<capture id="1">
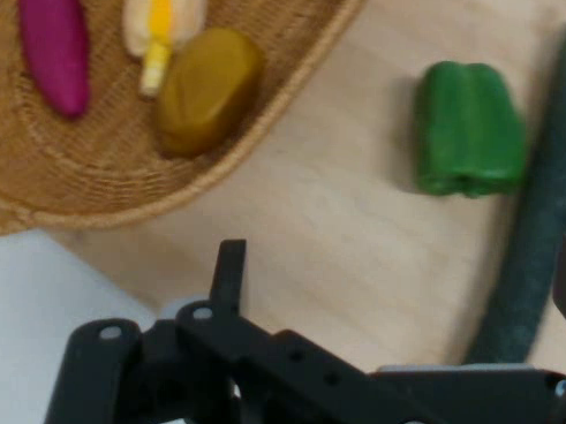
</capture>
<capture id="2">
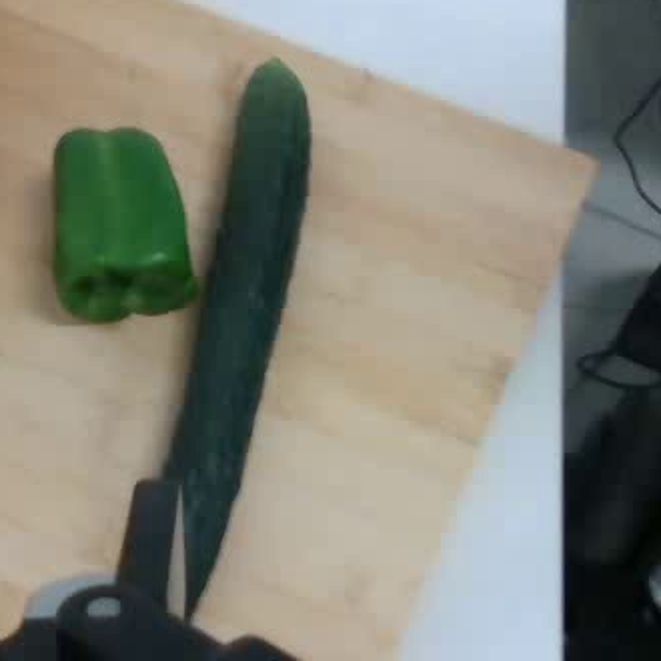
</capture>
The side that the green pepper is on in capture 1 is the right.
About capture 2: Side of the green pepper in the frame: left.
